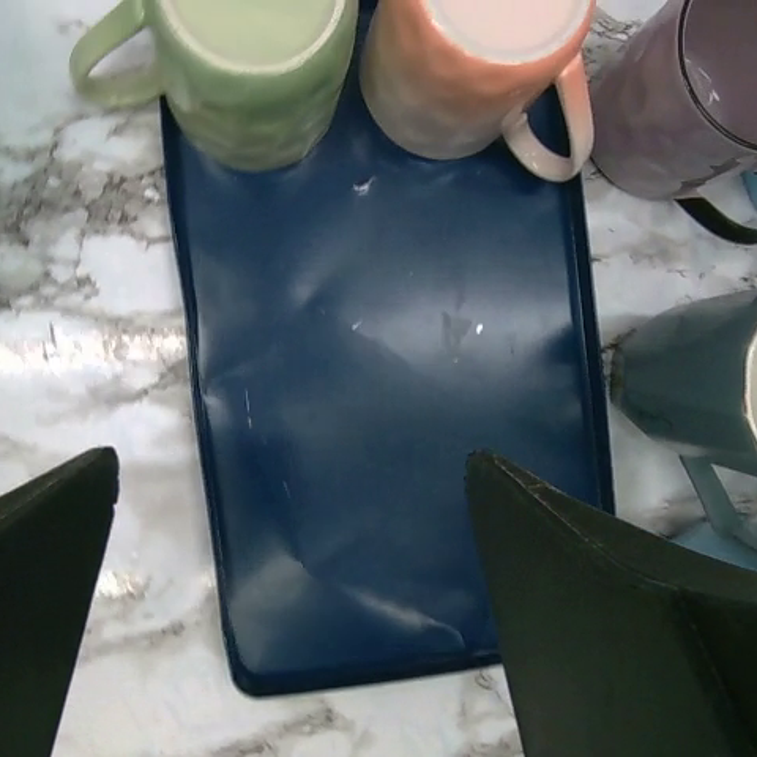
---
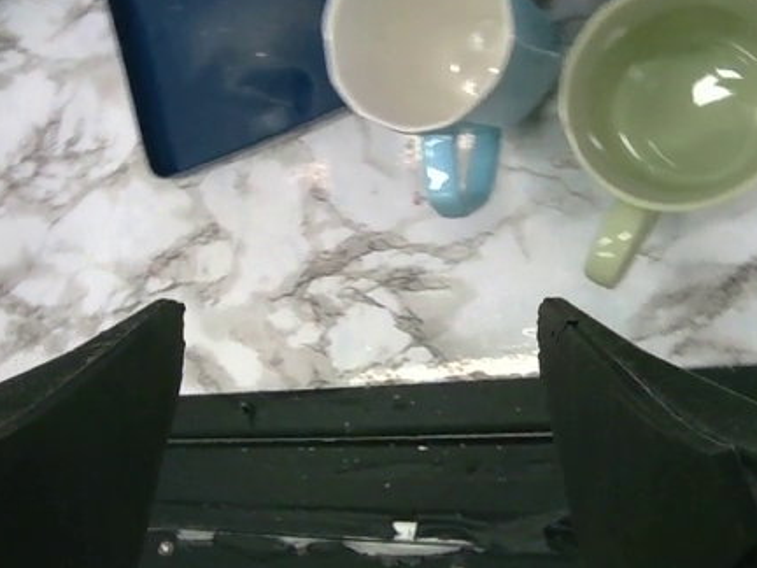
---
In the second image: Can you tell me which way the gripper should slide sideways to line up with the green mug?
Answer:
right
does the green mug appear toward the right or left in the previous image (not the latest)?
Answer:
left
